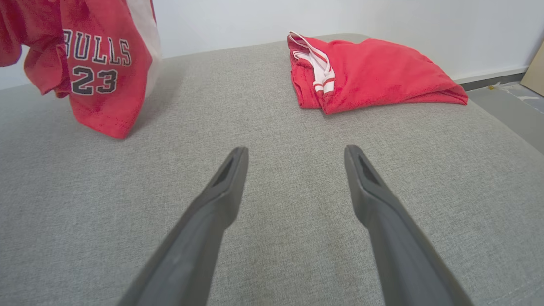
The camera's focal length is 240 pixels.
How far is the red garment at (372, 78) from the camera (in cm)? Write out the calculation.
True size ≈ 20.6 cm
Edge pixels: (292, 71), (459, 86)
Size in the image = √((459 - 292)² + (86 - 71)²) = 168 px
Distance = focal length × true size / size in the image = 240 × 20.6 / 168 = 29.4 cm
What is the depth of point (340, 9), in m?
0.618
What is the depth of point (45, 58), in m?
0.208
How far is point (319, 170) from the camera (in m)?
0.216
